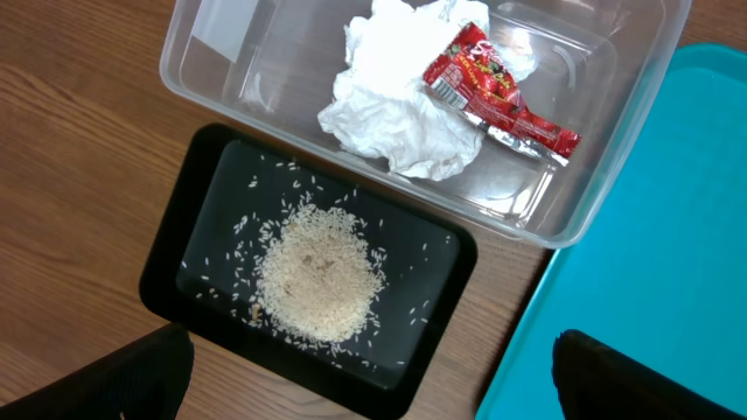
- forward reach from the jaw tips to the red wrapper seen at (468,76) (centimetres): 25.9
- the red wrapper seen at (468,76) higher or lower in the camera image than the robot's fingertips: higher
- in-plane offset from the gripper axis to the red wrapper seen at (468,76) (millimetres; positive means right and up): [77, 35]
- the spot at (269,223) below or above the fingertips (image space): above
